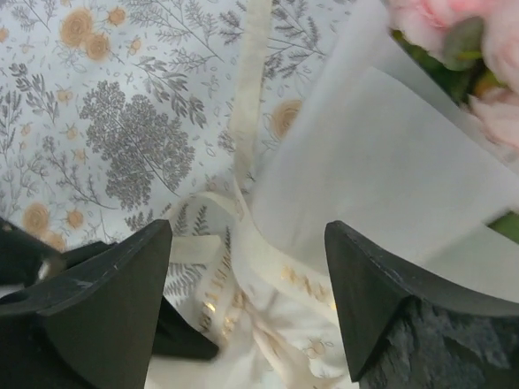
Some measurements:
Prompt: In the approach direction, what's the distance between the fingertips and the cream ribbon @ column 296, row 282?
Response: 1.1 in

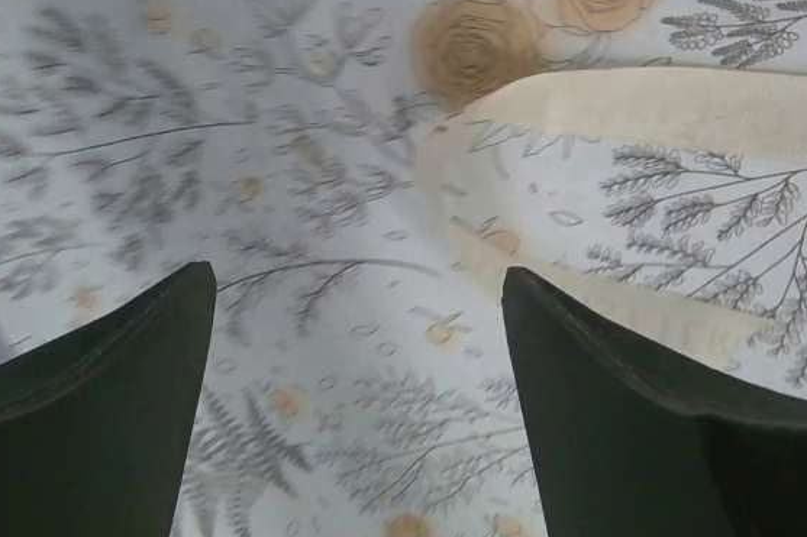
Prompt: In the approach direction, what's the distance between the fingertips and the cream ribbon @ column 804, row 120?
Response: 2.0 in

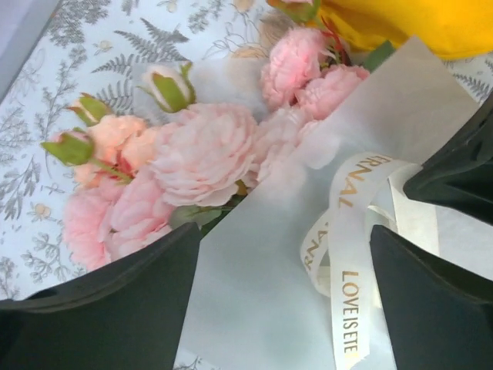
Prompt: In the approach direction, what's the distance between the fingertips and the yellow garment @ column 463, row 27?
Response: 6.3 in

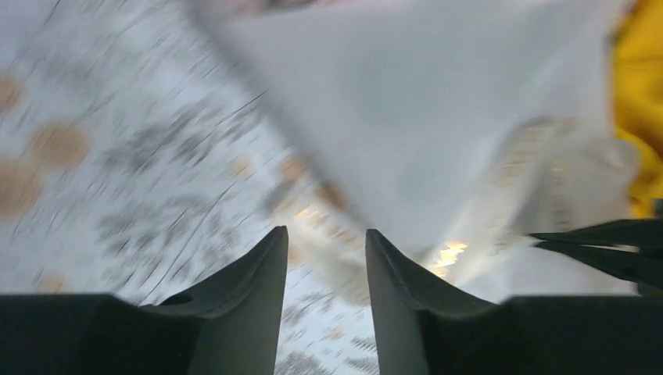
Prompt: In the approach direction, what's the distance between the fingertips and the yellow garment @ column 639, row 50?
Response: 9.0 in

